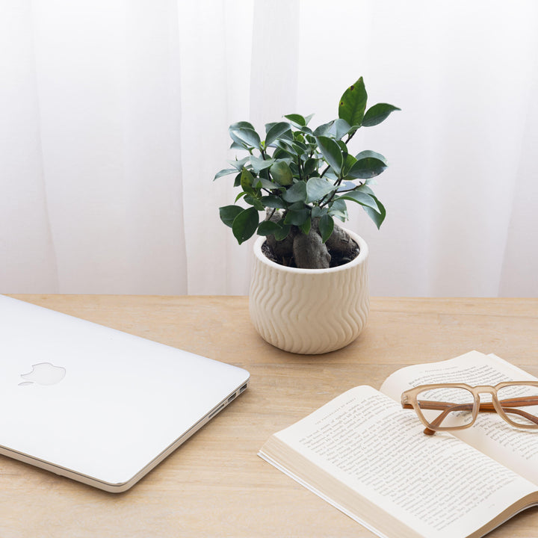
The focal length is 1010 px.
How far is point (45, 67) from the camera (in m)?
1.510
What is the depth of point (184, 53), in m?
1.484
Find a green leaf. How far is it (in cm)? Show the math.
Position in the image: (353, 104)
Endpoints: (349, 123), (361, 77)
Size in pixels = √((361 - 349)² + (123 - 77)²) = 48 px
True size ≈ 5.2 cm
Distance from the camera = focal length × true size / size in pixels = 1010 × 5.2 / 48 = 109.4 cm
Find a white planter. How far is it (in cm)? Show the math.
Position in the image: (308, 302)
Endpoints: (249, 305), (368, 300)
Size in pixels = √((368 - 249)² + (305 - 300)²) = 119 px
True size ≈ 13.5 cm
Distance from the camera = focal length × true size / size in pixels = 1010 × 13.5 / 119 = 114.6 cm
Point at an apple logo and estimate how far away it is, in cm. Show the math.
Position in the image: (43, 374)
Endpoints: (22, 377), (65, 371)
Size in pixels = √((65 - 22)² + (377 - 371)²) = 43 px
True size ≈ 4.7 cm
Distance from the camera = focal length × true size / size in pixels = 1010 × 4.7 / 43 = 110.4 cm
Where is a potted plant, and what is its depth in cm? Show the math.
Position in the image: (305, 223)
Endpoints: (302, 353), (309, 117)
Size in pixels = √((309 - 302)² + (353 - 117)²) = 236 px
True size ≈ 26.2 cm
Distance from the camera = focal length × true size / size in pixels = 1010 × 26.2 / 236 = 112.1 cm
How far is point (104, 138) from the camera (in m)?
1.563
